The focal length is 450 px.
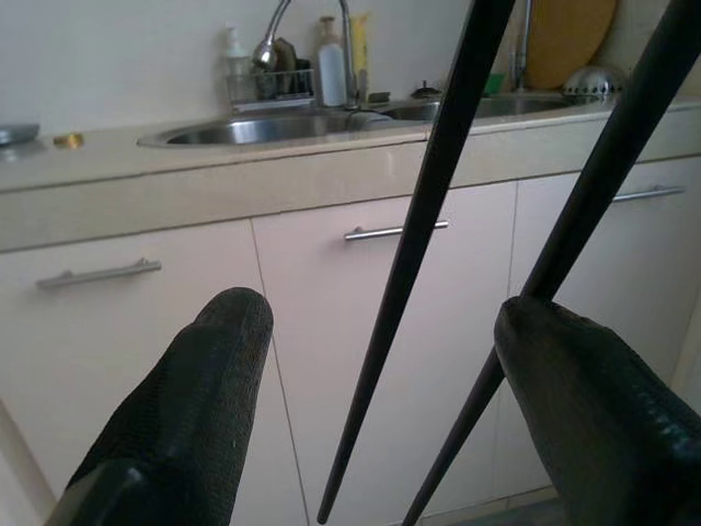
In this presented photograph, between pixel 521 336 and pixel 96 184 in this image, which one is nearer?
pixel 521 336

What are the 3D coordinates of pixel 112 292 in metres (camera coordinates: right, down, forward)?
(-0.313, 0.035, 0.574)

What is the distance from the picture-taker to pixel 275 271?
60.9 centimetres

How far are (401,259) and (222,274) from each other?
0.530 m

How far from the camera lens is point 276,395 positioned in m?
0.689

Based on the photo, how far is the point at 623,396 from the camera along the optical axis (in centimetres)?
6.4

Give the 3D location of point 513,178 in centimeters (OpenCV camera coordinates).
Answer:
(22.7, -12.4, 63.6)

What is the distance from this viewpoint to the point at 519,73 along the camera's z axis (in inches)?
42.24

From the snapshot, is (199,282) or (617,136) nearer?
(617,136)

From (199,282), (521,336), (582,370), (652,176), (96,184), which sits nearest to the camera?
(582,370)

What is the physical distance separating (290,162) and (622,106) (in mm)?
507

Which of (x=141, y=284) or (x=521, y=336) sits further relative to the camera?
(x=141, y=284)

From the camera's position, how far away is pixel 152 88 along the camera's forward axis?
0.947m

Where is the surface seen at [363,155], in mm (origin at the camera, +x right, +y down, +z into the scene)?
(11, -140, 571)

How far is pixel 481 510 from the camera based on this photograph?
89.8 centimetres

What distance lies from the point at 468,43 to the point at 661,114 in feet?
0.112

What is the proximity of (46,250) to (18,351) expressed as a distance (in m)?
0.154

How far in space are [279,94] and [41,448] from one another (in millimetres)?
776

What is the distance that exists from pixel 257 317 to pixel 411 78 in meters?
1.087

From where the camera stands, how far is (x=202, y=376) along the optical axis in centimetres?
6.5

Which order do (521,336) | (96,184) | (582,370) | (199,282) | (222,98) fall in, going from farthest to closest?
(222,98), (199,282), (96,184), (521,336), (582,370)

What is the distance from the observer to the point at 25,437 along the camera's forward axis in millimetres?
636

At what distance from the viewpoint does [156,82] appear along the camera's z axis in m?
0.945
